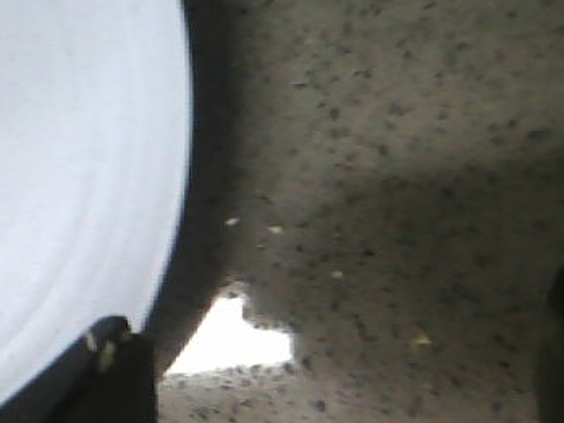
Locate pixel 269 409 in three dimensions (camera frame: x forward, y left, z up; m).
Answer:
(0.202, 0.003, -0.049)

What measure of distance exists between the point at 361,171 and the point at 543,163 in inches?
1.73

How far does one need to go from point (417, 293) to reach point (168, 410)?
6.9cm

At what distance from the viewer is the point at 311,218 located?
19.9 centimetres

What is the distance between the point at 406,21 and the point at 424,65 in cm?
1.2

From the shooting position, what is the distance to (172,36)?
0.174 meters

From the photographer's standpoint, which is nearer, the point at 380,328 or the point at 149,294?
the point at 149,294

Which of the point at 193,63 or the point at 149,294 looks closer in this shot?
the point at 149,294

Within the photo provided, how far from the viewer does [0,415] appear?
0.089 m

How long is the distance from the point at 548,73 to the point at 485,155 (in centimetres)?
2.5

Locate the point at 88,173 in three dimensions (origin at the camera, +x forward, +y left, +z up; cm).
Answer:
(20.1, 4.8, 1.0)

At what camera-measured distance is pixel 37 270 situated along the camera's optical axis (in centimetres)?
20.6

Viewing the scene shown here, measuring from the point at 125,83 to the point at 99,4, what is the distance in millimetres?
21

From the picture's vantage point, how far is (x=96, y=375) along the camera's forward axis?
0.317 feet

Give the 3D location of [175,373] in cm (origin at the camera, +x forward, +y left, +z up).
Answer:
(20.7, 2.7, -4.1)

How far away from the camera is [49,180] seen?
205 mm

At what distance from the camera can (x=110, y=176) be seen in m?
0.197

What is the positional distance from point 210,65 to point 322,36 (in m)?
0.030

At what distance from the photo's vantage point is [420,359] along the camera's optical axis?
195mm

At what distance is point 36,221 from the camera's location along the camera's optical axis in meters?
0.206

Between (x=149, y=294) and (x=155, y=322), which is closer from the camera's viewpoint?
(x=149, y=294)
